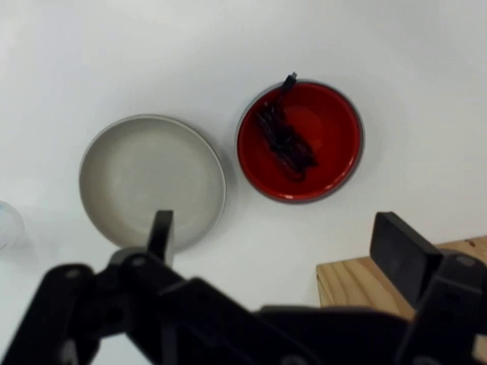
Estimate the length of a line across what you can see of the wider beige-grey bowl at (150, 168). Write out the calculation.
Physical size ≈ 22.1 cm
Edge pixels: (79, 177), (225, 186)
Size in pixels = √((225 - 79)² + (186 - 177)²) = 146 px
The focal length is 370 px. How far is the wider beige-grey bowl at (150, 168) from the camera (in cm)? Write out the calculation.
Distance = focal length · physical size / size in pixels = 370 · 22.1 / 146 = 56.0 cm
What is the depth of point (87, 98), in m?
0.564
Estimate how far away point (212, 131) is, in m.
0.576
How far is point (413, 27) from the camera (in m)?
0.521
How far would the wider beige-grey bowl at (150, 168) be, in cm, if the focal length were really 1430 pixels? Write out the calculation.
Distance = focal length · physical size / size in pixels = 1430 · 22.1 / 146 = 216.5 cm
